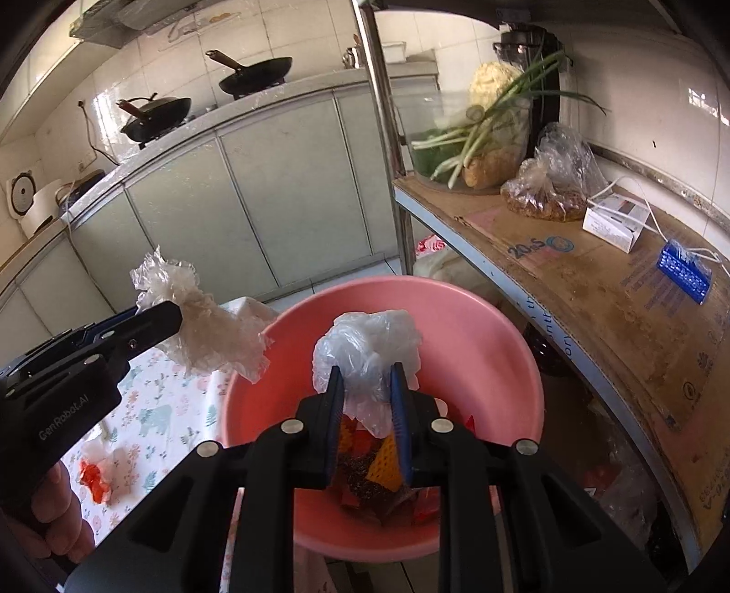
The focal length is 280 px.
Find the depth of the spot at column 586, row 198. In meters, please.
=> Around 0.255 m.
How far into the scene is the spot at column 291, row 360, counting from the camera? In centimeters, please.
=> Around 25.0 cm.
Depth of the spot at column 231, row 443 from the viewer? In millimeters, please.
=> Around 156 mm.
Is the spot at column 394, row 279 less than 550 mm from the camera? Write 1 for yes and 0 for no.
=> 1
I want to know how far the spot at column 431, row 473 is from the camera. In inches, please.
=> Around 2.5 in.
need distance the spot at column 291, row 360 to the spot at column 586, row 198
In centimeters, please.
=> Around 39.3 cm.
